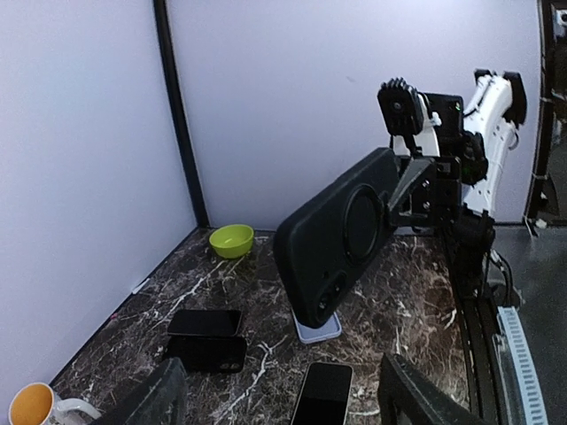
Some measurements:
Give me the range from the camera to pixel [452, 314]. Reply in plain English.
The depth is 47.6 cm.
please estimate depth for pixel [483, 297]
Reply in plain English.
Maybe 48.7 cm.
Guess how far pixel [229, 140] is from the lens. Reply in plain English.
Approximately 85.3 cm.
Tell me how far into the scene pixel [333, 73] sits, measured from the camera. Reply in plain English.
67.7 cm.
Distance of pixel [496, 243] from the lens? Reply in plain English.
63.0 cm.
For this image, is the camera closer to pixel [39, 182] or not, when compared with pixel [439, 361]?
no
How much is the distance from pixel [452, 314] to pixel [483, 297]? Reply in plain English.
I'd say 8.6 cm.
How far is it from pixel [229, 140] over to pixel [39, 182]? Reply in plain English.
roughly 53.1 cm
